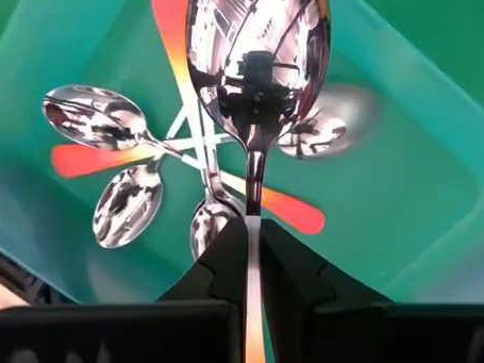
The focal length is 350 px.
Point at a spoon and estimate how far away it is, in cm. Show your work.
Location: (346, 111)
Endpoints: (303, 159), (363, 88)
Apparent span = √((363 - 303)² + (159 - 88)²) = 93 px
Actual span ≈ 5.0 cm
Distance = focal length · actual span / apparent span = 350 · 5.0 / 93 = 18.8 cm
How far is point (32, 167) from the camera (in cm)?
20.1
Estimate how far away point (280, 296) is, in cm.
7.6
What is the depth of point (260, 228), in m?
0.097
